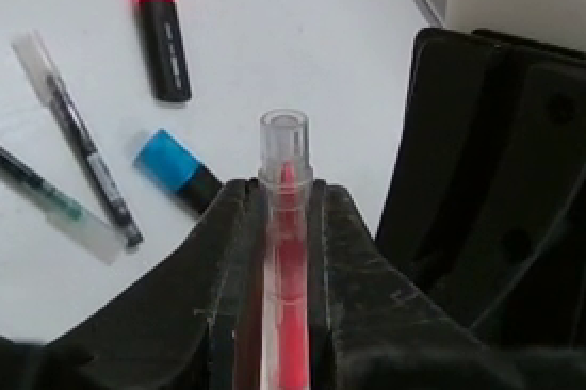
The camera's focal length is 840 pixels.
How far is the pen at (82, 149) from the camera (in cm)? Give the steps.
Real size: about 14.1 cm
Endpoints: (23, 37), (134, 246)
Apparent size = sqrt((134 - 23)^2 + (246 - 37)^2) = 237 px
Depth = focal length * real size / apparent size = 840 * 14.1 / 237 = 50.0 cm
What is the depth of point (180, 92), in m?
0.539
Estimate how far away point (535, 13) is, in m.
0.220
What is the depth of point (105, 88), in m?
0.515
